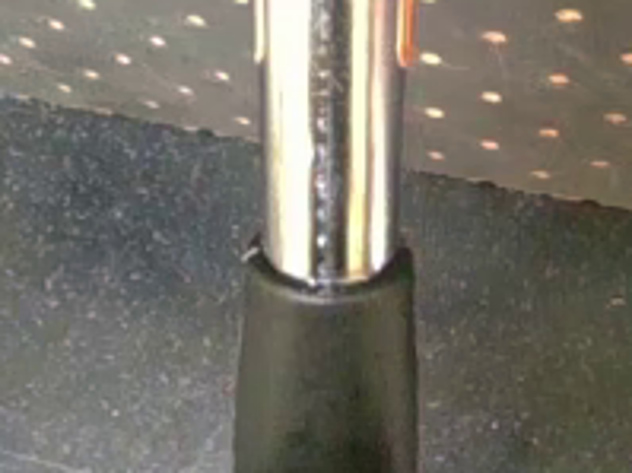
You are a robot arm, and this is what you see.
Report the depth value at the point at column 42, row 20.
9.7 inches

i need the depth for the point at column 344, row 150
2.9 inches

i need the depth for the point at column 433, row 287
10.5 inches

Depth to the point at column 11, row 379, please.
11.1 inches

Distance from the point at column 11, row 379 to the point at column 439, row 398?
4.5 inches

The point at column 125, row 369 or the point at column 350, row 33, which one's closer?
the point at column 350, row 33

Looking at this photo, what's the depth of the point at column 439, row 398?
10.2 inches

